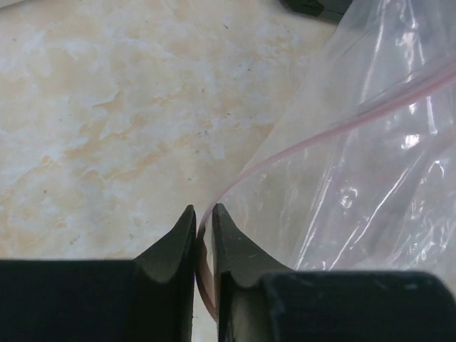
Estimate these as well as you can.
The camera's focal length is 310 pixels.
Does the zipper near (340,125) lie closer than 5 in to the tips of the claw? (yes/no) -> no
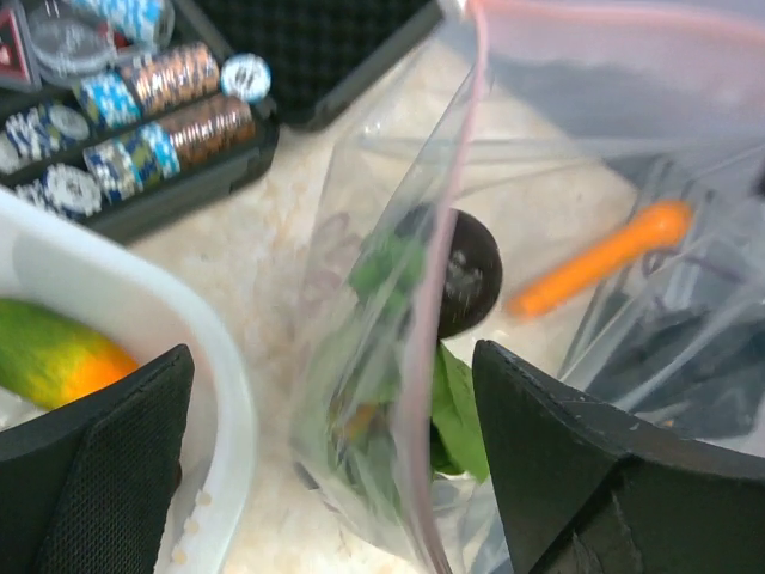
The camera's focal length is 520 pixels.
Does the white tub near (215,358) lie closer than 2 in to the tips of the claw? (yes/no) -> no
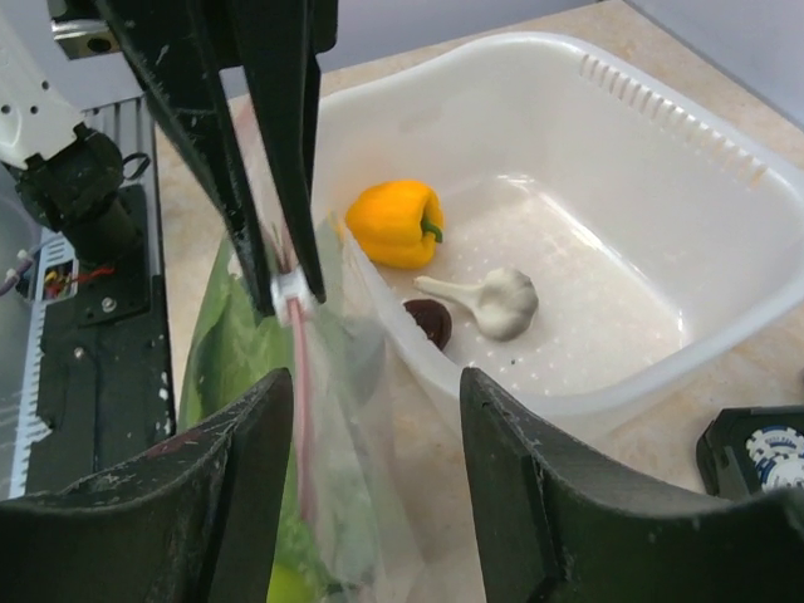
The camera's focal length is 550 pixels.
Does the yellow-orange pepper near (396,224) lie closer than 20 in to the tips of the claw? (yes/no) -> yes
